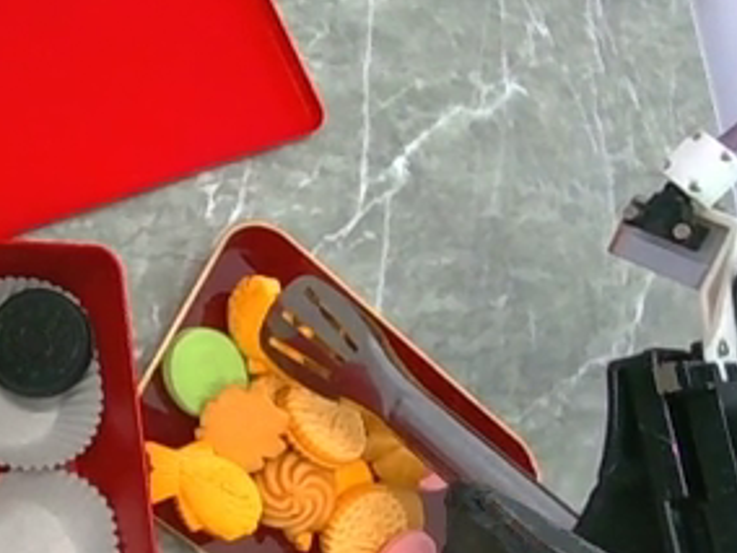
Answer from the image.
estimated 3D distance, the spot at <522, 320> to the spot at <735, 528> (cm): 33.7
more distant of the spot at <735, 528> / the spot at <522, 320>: spot at <522, 320>
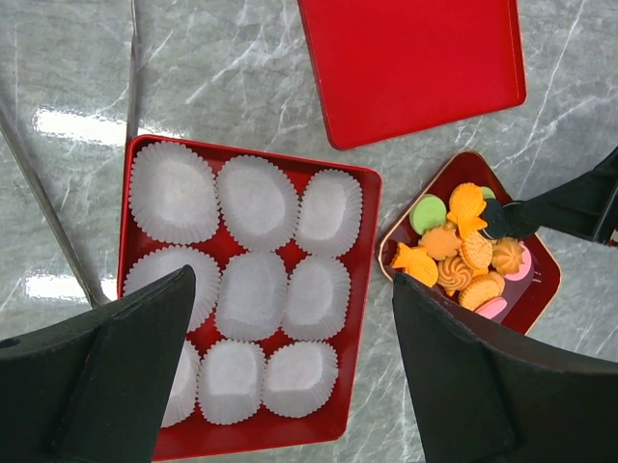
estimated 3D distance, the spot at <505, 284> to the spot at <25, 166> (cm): 50.5
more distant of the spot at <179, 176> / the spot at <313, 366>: spot at <313, 366>
